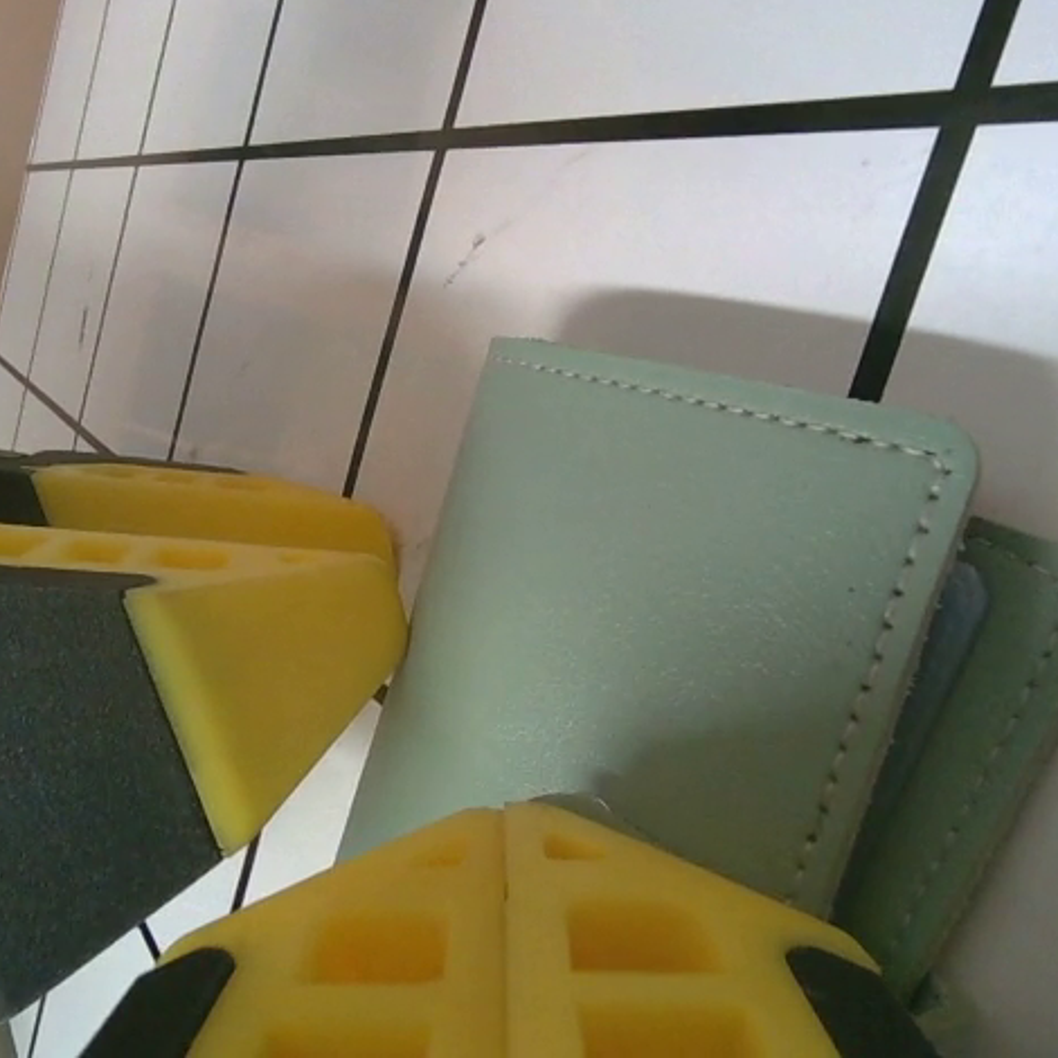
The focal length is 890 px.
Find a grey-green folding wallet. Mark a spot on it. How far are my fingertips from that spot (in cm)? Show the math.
Where the fingertips would meet: at (507, 855), depth ≈ 9.3 cm
Grey-green folding wallet: at (692, 563), depth ≈ 9.0 cm
Ahead = object depth - fingertip depth = 9.0 - 9.3 = -0.3 cm
Right of the fingertips ≈ 1.9 cm
Down from the fingertips ≈ -3.1 cm
Total distance = √(ahead² + right² + down²) = √((-0.3)² + 1.9² + (-3.1)²) = 3.6 cm
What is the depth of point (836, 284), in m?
0.102
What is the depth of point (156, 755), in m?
0.104
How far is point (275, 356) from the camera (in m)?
0.212
